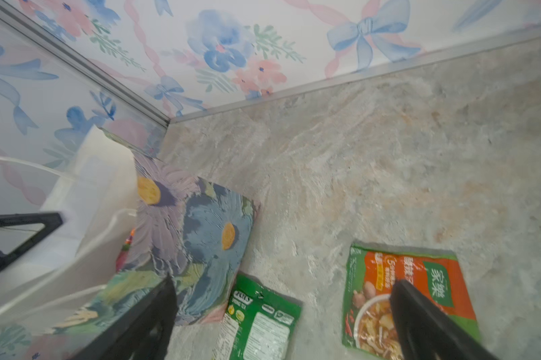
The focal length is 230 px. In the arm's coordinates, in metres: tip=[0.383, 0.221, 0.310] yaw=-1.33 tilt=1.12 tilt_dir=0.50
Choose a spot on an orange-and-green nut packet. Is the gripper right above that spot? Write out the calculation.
Orange-and-green nut packet: pixel (379, 264)
Spot straight below the gripper: (377, 312)
Offset right in the image ≈ 0.014 m
Offset up in the image ≈ 0.052 m
Image right, in the arm's axes = (cos(yaw), sin(yaw)) = (cos(-1.33), sin(-1.33)) = (0.238, -0.971)
Image up, in the arm's axes = (-sin(yaw), cos(yaw)) = (0.971, 0.238)
Move = offset right · image right + offset up · image up = 0.014 · (0.238, -0.971) + 0.052 · (0.971, 0.238) = (0.054, -0.001) m
Goal = tip + move = (0.383, 0.221) + (0.054, -0.001) = (0.437, 0.220) m
Length of the move = √(0.054² + (-0.001)²) = 0.054 m
Lined up (within 0.02 m)? 0.054 ≥ 0.02, so no
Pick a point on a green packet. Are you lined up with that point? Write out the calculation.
Green packet: pixel (260, 317)
Spot straight below the gripper: (377, 312)
Offset right in the image ≈ -0.170 m
Offset up in the image ≈ -0.001 m
Image right, in the arm's axes = (cos(yaw), sin(yaw)) = (cos(-1.33), sin(-1.33)) = (0.238, -0.971)
Image up, in the arm's axes = (-sin(yaw), cos(yaw)) = (0.971, 0.238)
Move = offset right · image right + offset up · image up = -0.170 · (0.238, -0.971) + (-0.001) · (0.971, 0.238) = (-0.041, 0.165) m
Goal = tip + move = (0.383, 0.221) + (-0.041, 0.165) = (0.342, 0.386) m
Length of the move = √((-0.041)² + 0.165²) = 0.170 m
Lined up (within 0.02 m)? 0.170 ≥ 0.02, so no
